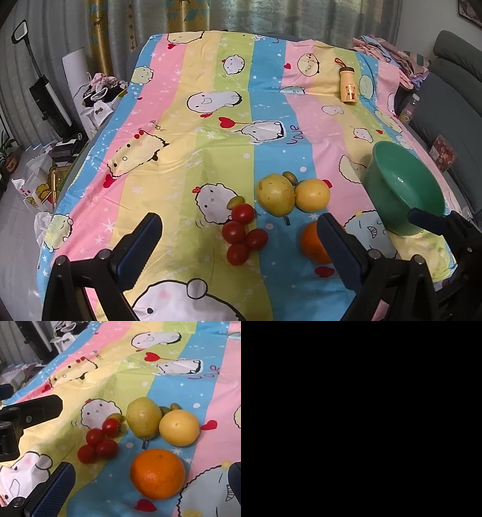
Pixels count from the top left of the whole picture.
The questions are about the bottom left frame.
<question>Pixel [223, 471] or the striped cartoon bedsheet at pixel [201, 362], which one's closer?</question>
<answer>pixel [223, 471]</answer>
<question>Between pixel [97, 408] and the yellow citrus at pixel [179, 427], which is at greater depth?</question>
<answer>pixel [97, 408]</answer>
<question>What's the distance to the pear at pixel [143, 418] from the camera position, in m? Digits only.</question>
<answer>0.264</answer>
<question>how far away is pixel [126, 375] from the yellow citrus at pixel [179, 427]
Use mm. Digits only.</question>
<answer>193</answer>
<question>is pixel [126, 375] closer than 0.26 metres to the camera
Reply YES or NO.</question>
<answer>NO</answer>
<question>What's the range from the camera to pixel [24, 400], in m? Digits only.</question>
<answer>0.444</answer>
